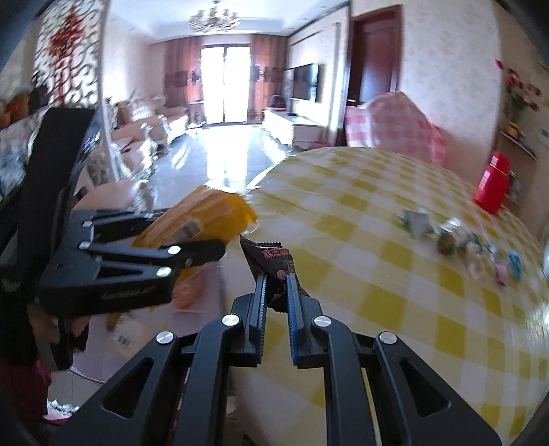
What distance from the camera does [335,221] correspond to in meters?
0.356

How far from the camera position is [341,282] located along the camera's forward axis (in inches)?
9.89

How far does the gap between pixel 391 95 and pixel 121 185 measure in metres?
1.875

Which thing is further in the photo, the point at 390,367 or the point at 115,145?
the point at 115,145

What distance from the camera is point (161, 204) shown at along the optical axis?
70.89 inches

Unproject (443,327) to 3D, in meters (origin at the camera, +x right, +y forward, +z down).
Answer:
(0.218, 0.187, 0.131)

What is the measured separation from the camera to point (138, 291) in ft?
0.284

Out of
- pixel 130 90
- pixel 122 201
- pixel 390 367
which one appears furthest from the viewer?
pixel 130 90

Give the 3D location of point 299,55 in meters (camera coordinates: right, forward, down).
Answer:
(0.474, 3.305, -3.573)

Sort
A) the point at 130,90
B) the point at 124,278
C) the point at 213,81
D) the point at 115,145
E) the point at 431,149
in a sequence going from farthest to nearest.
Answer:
1. the point at 213,81
2. the point at 130,90
3. the point at 115,145
4. the point at 431,149
5. the point at 124,278

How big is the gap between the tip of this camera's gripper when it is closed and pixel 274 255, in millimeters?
19

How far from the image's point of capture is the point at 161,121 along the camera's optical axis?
8.562 feet

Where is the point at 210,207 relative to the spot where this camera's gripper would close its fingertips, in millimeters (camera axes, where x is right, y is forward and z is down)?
(-52, 28, -52)

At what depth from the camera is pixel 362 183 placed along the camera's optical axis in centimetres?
51.0

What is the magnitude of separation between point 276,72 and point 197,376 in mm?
5662

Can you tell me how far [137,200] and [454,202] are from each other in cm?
155.5

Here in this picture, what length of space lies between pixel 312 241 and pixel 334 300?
0.341 ft

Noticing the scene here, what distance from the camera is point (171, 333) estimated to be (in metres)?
0.065

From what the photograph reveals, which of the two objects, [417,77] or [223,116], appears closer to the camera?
[417,77]

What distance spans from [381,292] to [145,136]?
2818 millimetres

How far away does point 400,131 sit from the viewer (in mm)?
1089

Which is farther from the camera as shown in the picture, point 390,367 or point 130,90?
point 130,90

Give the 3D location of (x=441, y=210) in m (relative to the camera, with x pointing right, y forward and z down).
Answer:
(0.447, 0.444, -0.046)

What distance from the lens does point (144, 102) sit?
2989mm

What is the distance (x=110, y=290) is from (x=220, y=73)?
5538 millimetres

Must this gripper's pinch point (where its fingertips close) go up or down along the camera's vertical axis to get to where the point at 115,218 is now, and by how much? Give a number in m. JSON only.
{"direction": "up", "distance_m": 0.045}

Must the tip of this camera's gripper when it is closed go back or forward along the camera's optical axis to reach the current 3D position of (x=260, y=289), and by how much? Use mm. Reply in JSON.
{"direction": "back", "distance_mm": 28}
